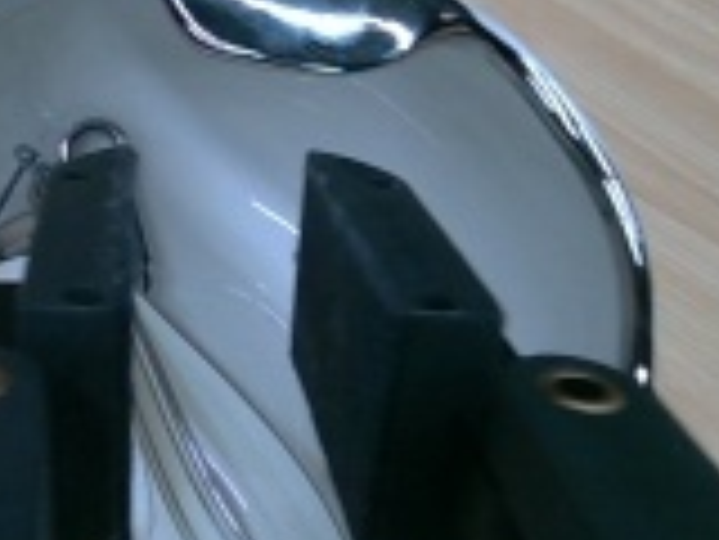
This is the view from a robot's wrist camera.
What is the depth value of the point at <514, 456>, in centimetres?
About 7.4 centimetres.

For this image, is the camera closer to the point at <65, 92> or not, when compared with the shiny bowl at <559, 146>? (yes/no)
No.

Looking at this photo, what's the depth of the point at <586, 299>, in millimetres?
About 157 millimetres.

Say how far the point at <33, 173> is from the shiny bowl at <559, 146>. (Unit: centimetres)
About 9.8 centimetres.

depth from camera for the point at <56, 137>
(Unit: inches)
About 7.4 inches.

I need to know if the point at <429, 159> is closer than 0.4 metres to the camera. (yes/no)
Yes.

